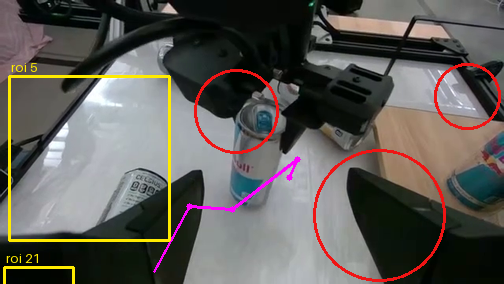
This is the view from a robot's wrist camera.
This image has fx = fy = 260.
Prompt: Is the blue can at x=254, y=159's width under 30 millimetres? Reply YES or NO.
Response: NO.

